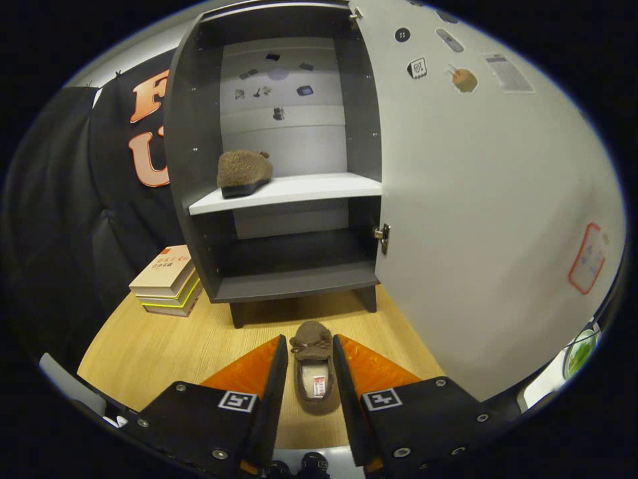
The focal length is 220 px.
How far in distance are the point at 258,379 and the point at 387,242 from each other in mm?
301

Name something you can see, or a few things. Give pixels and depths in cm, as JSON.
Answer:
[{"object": "open door", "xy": [478, 219], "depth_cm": 15.7}, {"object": "bench", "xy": [159, 346], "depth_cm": 33.4}, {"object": "cabinet", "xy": [192, 166], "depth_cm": 31.2}]

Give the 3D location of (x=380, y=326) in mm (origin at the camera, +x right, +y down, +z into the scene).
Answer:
(130, 206, 409)

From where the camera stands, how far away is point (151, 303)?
1.351ft

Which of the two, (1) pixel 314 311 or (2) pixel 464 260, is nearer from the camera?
(2) pixel 464 260

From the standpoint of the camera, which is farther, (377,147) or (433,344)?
(377,147)

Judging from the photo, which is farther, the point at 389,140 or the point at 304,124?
the point at 304,124

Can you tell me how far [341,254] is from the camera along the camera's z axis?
483 millimetres

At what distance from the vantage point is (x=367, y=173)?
450mm

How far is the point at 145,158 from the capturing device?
566 mm

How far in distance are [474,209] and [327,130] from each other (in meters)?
0.493

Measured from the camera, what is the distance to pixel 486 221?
0.485 feet

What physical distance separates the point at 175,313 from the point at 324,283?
390 mm

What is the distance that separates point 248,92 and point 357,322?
71.8cm

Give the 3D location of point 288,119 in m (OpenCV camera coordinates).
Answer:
(-0.079, -0.370, 0.497)

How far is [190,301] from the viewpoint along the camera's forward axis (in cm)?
46.0

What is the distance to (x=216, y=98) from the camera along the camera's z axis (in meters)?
0.401

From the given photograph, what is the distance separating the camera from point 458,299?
18.6 centimetres
